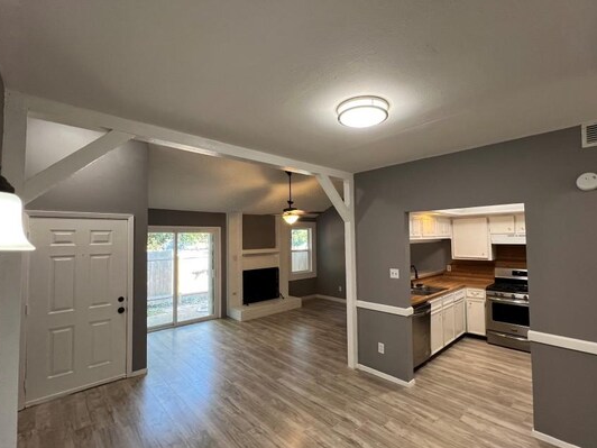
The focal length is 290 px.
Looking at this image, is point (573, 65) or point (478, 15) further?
point (573, 65)

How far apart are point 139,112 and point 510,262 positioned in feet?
18.1

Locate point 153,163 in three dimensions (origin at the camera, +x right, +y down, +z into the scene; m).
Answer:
(-2.07, -0.87, 4.29)

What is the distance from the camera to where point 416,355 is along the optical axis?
3.48 meters

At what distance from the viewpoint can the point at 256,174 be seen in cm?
515

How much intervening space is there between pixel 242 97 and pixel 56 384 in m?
3.63

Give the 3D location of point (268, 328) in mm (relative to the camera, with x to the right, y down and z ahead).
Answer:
(-547, 2000, 5557)

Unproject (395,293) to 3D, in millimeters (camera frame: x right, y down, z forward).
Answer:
(1157, 822, 3331)

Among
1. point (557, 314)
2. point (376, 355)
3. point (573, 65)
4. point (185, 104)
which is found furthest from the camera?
point (376, 355)

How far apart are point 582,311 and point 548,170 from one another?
113 centimetres

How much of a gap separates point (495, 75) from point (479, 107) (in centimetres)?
40

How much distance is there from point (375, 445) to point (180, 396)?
2084 mm

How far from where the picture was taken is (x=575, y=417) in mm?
2107

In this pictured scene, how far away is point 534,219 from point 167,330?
19.2 ft

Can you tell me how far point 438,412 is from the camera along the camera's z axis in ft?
8.81

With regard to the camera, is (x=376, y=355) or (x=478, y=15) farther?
(x=376, y=355)

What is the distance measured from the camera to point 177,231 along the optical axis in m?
5.91

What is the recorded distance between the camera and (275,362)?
401cm

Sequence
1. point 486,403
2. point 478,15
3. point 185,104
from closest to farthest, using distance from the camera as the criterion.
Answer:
point 478,15 < point 185,104 < point 486,403

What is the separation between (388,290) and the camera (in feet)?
11.1

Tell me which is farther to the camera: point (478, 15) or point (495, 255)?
point (495, 255)

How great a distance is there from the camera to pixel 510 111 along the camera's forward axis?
6.22 feet

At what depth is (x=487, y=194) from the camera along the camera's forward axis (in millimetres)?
2588
